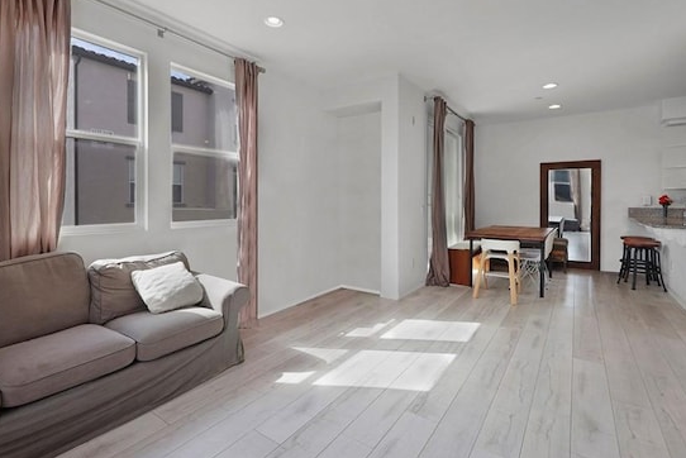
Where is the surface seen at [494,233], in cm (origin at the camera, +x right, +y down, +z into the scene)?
(193, 5, 464)

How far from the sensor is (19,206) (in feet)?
6.81

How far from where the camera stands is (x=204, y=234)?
328cm

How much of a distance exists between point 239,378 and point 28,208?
1676mm

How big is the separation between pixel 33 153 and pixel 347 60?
278cm

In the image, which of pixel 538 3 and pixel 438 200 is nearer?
pixel 538 3

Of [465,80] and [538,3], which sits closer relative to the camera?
[538,3]

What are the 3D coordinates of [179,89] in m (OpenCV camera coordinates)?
(-1.46, -1.25, 3.11)

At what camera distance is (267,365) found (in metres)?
2.65

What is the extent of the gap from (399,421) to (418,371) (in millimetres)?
622

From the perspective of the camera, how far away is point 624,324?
348 centimetres

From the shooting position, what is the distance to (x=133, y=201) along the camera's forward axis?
2.79m

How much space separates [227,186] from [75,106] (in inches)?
54.8

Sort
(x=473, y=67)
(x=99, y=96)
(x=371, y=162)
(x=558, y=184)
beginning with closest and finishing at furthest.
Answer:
(x=99, y=96) < (x=473, y=67) < (x=371, y=162) < (x=558, y=184)

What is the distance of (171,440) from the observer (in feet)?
5.95

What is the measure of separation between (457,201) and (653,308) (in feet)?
10.3

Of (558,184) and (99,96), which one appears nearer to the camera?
(99,96)

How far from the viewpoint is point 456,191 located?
6.50 metres

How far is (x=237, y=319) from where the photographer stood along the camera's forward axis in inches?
103

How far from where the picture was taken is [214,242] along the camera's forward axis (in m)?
3.37

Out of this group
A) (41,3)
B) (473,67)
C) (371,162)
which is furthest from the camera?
(371,162)

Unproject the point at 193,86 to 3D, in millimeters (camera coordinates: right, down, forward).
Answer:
(-1386, -1319, 3232)

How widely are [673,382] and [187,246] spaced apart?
3.66 meters
